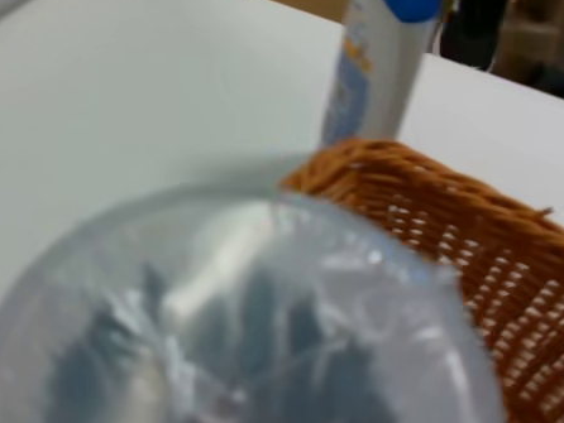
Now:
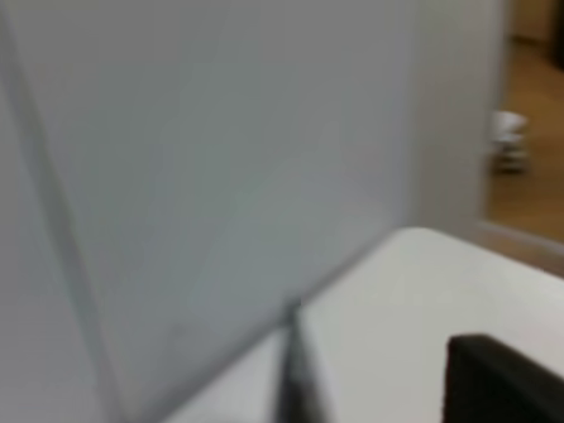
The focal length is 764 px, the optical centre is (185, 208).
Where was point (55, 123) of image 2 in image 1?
out of view
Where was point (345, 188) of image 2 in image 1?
out of view
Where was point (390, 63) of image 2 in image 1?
out of view
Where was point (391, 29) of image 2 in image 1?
out of view
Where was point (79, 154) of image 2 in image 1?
out of view
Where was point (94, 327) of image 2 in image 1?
out of view
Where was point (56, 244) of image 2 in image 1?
out of view
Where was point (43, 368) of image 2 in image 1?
out of view
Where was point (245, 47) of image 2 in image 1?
out of view
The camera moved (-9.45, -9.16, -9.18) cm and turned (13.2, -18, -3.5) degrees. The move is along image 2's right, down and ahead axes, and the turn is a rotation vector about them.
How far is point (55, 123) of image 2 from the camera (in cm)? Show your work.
Match in image 1: out of view, so can't triangulate
Depth by eye ≈ 47.9 cm
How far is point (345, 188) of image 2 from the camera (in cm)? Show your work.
Match in image 1: out of view, so can't triangulate
Depth by eye ≈ 77.5 cm
